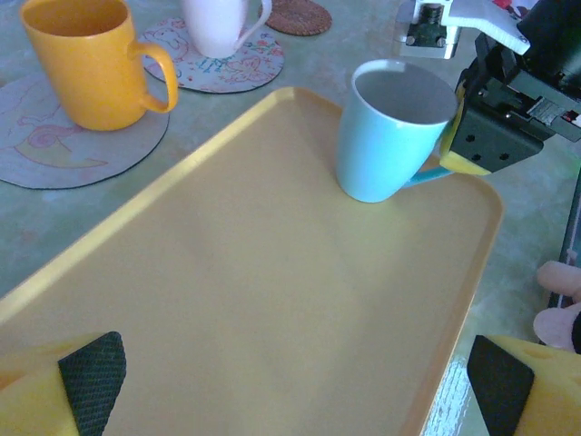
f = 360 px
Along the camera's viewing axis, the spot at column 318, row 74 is 0.451 m out.
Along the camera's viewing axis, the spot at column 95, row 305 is 0.250 m out.
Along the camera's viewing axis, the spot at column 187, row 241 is 0.289 m out.
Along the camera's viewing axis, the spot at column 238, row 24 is 0.406 m out.
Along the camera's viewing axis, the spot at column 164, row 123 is 0.364 m out.
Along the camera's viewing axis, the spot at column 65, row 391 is 0.077 m out.
